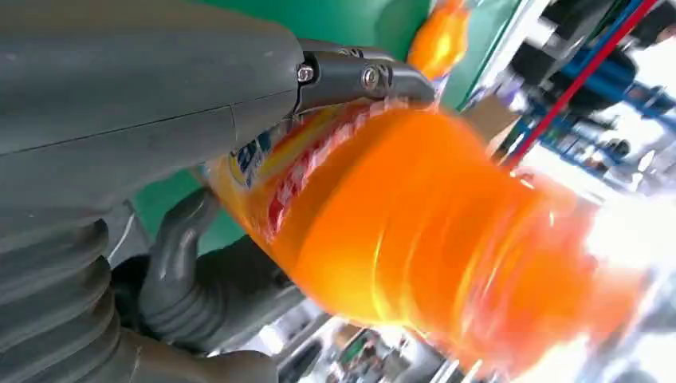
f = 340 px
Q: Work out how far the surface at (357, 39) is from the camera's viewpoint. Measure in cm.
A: The surface at (357, 39) sits about 43.6 cm away.
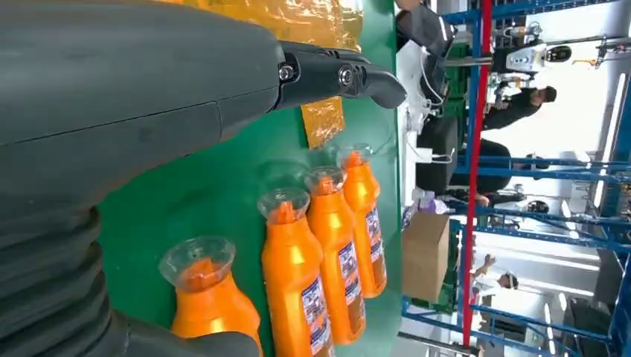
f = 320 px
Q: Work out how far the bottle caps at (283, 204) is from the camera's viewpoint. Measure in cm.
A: The bottle caps at (283, 204) sits about 40.7 cm away.
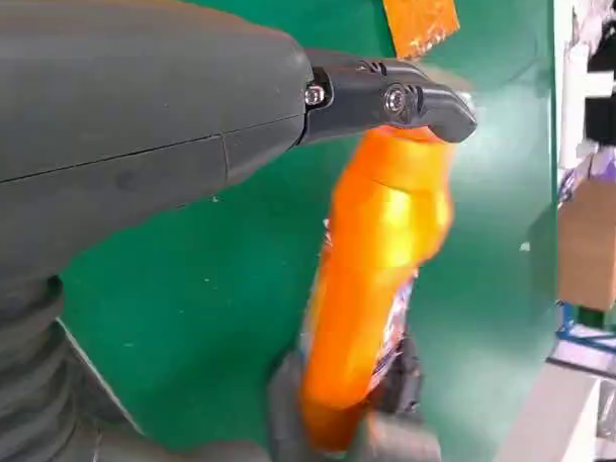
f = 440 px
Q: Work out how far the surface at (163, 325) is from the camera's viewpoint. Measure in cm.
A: The surface at (163, 325) sits about 31.4 cm away.
